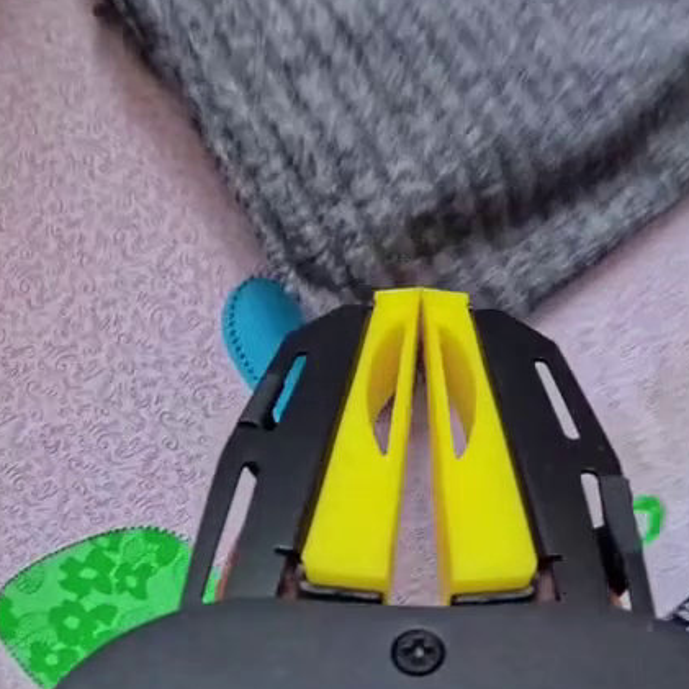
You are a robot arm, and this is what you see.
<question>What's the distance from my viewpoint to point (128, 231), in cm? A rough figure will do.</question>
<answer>That's 21cm.</answer>
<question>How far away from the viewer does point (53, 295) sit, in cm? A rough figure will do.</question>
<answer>I'd estimate 20cm.</answer>
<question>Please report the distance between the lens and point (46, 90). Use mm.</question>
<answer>189mm or so.</answer>
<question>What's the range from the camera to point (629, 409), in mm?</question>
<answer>260mm from the camera.</answer>
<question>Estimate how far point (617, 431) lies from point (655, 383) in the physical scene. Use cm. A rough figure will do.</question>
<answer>roughly 4cm</answer>
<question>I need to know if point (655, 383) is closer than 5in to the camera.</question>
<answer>No</answer>
